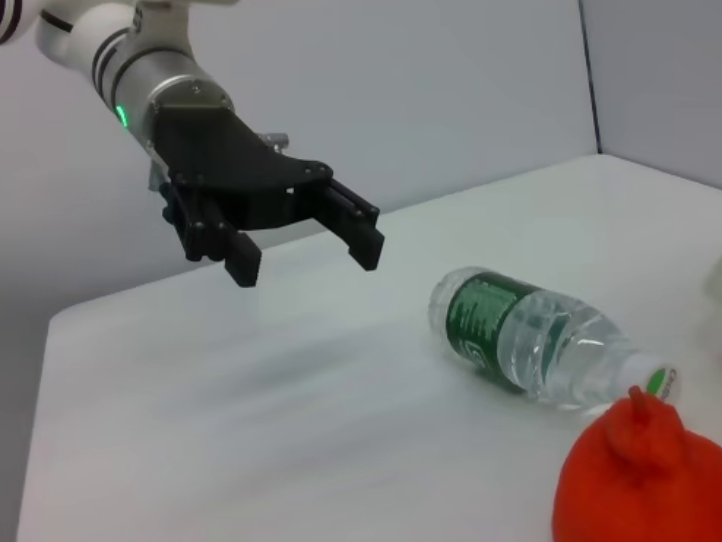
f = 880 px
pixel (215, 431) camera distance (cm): 57
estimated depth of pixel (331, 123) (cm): 91
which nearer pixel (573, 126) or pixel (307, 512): pixel (307, 512)
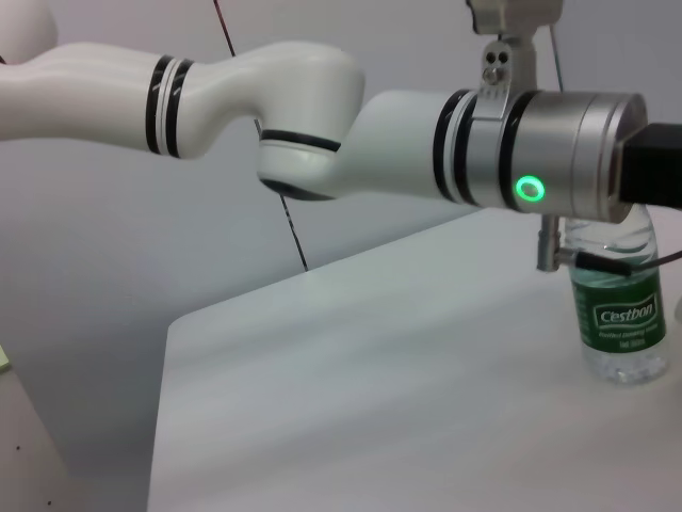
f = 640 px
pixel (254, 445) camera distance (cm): 54
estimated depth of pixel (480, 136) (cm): 35
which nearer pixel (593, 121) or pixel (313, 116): pixel (593, 121)
